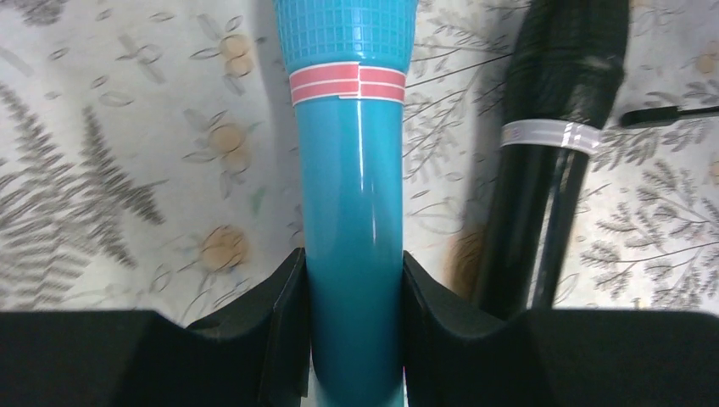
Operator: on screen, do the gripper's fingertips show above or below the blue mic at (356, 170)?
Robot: In the shot, the gripper's fingertips are below the blue mic at (356, 170).
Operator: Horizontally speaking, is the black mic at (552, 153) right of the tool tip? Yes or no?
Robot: yes
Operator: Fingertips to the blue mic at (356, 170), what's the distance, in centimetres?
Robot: Distance is 5.5 centimeters.
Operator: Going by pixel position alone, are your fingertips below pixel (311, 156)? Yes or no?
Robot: Yes.
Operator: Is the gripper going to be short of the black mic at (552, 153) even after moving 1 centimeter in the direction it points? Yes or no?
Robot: yes
